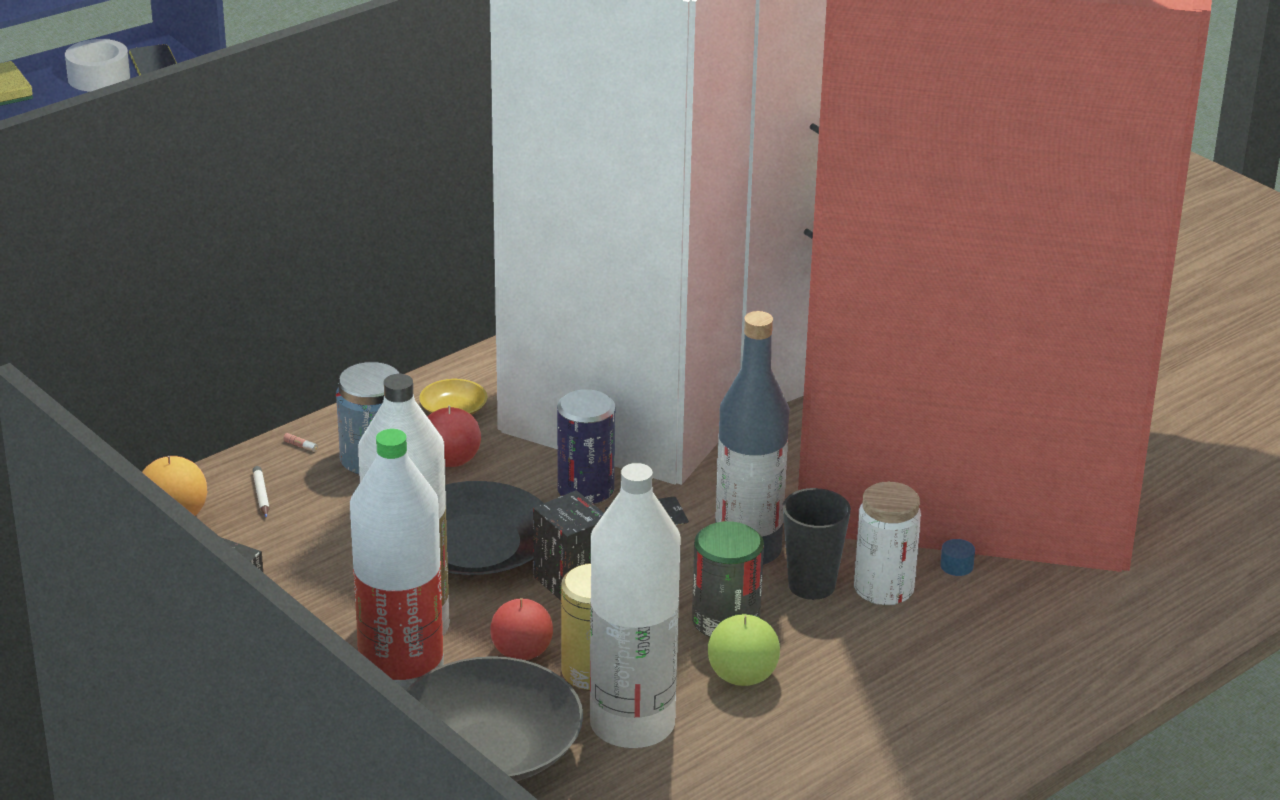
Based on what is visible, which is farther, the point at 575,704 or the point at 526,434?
the point at 526,434

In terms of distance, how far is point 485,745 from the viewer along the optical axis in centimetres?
267.1

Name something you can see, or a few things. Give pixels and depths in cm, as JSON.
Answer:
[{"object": "cup", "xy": [814, 540], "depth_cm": 283.4}]

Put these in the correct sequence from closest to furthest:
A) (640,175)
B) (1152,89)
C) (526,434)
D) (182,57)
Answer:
(1152,89) < (640,175) < (526,434) < (182,57)

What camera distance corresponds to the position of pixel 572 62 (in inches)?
111.79

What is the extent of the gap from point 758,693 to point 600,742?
18.3 cm

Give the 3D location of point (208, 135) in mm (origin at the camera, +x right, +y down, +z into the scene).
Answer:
(-527, -323, 3213)

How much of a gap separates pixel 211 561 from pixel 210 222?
0.79 metres

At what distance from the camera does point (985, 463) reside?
9.500ft

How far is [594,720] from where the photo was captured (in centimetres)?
268.9

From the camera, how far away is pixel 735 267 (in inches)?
119.78

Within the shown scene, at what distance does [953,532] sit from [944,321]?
27.5 cm

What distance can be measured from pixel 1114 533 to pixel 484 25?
1.10m

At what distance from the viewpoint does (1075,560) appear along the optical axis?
2.94 meters

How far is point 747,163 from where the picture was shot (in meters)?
2.99

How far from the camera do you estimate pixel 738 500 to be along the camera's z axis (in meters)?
2.89

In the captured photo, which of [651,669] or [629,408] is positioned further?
[629,408]

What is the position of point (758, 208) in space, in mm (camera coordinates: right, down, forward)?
(136, -220, 3028)
